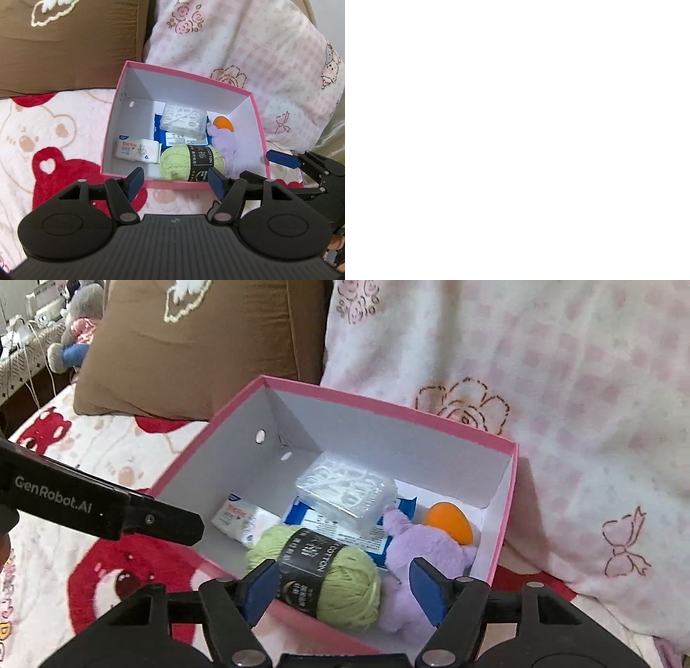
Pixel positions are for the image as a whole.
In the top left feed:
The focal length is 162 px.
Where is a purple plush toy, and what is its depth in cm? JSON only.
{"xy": [225, 142], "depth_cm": 32.6}
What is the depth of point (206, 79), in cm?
30.4
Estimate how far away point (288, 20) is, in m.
0.215
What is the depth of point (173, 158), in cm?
26.0
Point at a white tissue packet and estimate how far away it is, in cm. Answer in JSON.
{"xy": [139, 151], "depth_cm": 28.9}
